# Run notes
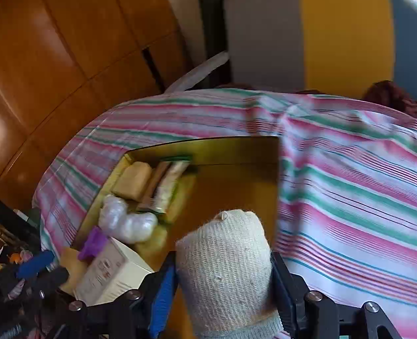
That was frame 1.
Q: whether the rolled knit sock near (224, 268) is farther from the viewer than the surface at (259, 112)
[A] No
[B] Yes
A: A
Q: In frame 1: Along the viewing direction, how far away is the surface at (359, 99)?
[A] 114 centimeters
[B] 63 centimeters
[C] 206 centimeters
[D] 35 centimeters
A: B
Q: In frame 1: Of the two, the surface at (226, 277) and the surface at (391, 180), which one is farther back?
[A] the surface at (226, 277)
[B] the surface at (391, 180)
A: B
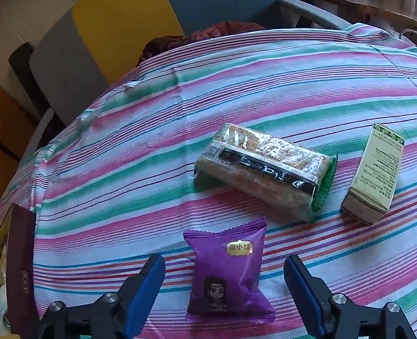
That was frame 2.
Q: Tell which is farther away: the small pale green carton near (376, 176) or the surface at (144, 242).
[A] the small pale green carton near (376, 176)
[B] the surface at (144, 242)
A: B
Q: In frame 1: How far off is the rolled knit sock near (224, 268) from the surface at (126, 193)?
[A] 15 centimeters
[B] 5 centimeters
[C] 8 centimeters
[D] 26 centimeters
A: D
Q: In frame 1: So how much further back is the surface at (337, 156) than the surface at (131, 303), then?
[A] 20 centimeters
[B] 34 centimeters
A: A
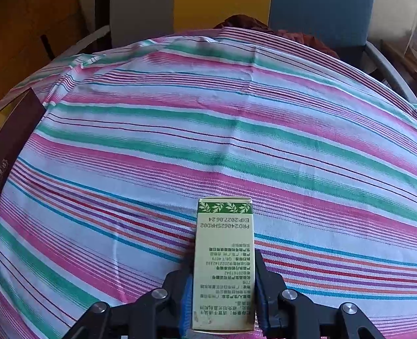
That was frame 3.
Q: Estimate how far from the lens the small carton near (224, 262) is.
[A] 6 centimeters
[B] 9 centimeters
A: B
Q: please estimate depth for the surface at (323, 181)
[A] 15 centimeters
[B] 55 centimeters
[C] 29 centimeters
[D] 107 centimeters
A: A
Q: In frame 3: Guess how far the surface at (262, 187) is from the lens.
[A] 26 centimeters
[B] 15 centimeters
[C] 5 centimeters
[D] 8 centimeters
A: B
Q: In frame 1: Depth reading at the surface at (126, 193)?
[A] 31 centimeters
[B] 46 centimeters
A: A
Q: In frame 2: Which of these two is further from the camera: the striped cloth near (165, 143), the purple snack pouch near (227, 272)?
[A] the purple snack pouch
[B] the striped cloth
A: B
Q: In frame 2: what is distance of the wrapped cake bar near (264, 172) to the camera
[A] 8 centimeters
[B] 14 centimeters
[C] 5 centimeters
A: B
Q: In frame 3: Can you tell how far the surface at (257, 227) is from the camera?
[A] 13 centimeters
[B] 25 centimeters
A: A
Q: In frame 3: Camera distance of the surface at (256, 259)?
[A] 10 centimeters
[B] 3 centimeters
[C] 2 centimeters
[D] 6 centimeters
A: A
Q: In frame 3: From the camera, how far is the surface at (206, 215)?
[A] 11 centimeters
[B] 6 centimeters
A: A
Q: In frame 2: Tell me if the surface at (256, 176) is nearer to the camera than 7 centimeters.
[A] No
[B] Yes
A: A
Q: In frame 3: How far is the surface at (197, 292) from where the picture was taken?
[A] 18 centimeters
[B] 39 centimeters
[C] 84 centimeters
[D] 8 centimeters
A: D
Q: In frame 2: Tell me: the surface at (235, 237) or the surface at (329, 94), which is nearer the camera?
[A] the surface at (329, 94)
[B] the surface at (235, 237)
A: B
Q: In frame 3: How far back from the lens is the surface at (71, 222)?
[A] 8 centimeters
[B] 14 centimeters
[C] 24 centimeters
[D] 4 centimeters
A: B
